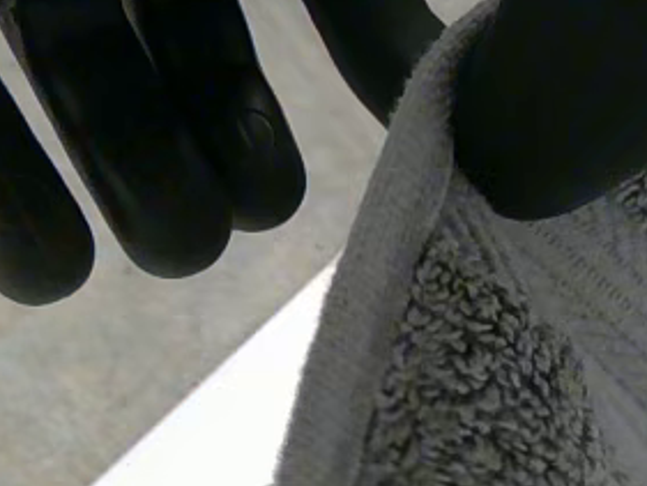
Seen from the camera, the spot at [166, 328] lies at a depth of 0.666m.
The spot at [309, 42] has a depth from the camera of 0.692m.
As far as I can tell, the spot at [90, 337] is 0.649m from the camera.
The depth at the spot at [150, 406] is 0.664m.
Looking through the camera, the spot at [330, 199] is about 0.702m away.
